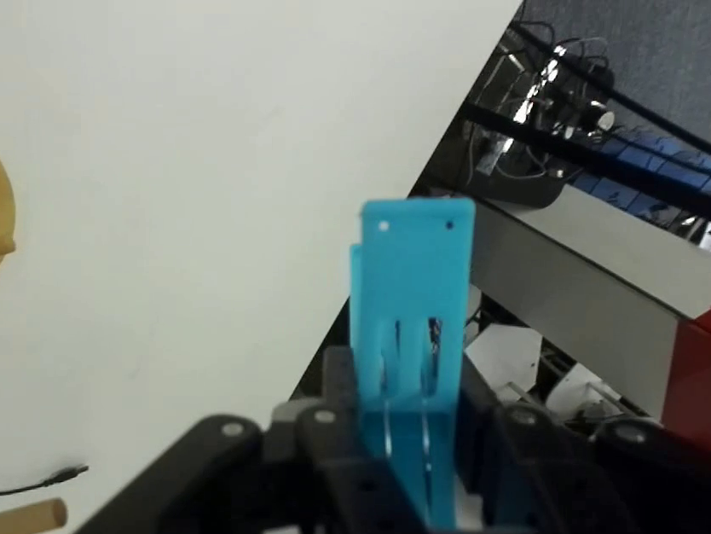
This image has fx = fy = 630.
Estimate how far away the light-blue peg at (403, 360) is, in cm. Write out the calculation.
Physical size ≈ 2.4 cm
Edges: (354, 358), (461, 364)
Size in pixels = √((461 − 354)² + (364 − 358)²) = 107 px
Distance from the camera = focal length × physical size / size in pixels = 630 × 2.4 / 107 = 14.1 cm
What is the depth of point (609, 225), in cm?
108.7
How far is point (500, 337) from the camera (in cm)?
133.7
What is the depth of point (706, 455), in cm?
11.2
